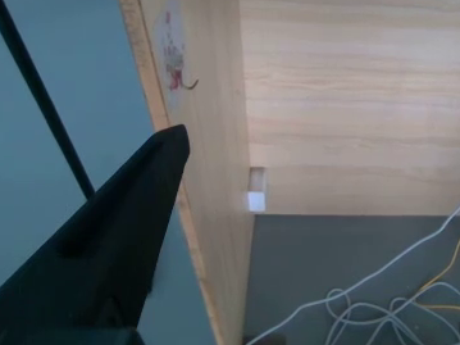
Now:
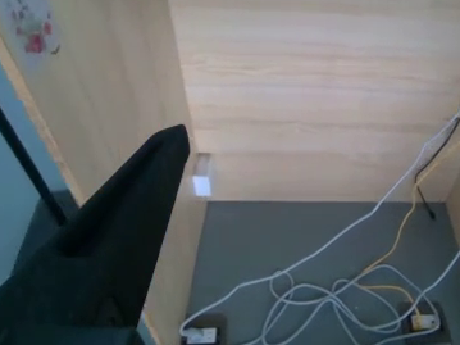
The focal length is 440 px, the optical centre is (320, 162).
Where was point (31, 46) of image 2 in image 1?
[173, 83]
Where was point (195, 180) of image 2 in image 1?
[250, 195]
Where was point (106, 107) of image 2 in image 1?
[210, 136]
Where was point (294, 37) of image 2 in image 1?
[366, 52]
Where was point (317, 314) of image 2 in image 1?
[377, 335]
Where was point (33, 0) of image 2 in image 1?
[176, 33]
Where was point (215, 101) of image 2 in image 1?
[277, 117]
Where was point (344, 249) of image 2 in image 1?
[398, 266]
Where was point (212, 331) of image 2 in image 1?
out of view
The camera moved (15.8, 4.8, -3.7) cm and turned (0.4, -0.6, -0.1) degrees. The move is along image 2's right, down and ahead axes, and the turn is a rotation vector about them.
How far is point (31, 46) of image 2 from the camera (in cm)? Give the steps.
Match in image 1: (173, 83)
Lens distortion: small
With the camera's turn undone = (173, 83) rotated by (-0.4, 0.6, 0.1) degrees = (178, 86)
Shift in x = 178 - 31 = 147 px
Pixels from centre = 178 - 320 = -142 px
Depth = (focal length × move right - pixels from centre × move ahead) / shift = (440 × 15.8 - (-142) × (-3.7)) / 147 = (6952 - 525.4) / 147 = 6426.6 / 147 = 43.7 cm
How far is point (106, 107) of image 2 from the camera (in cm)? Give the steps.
Match in image 1: (210, 136)
Lens distortion: small
With the camera's turn undone = (210, 136) rotated by (-0.4, 0.6, 0.1) degrees = (215, 139)
Shift in x = 215 - 106 = 109 px
Pixels from centre = 215 - 320 = -105 px
Depth = (focal length × move right - pixels from centre × move ahead) / shift = (440 × 15.8 - (-105) × (-3.7)) / 109 = (6952 - 388.5) / 109 = 6563.5 / 109 = 60.2 cm
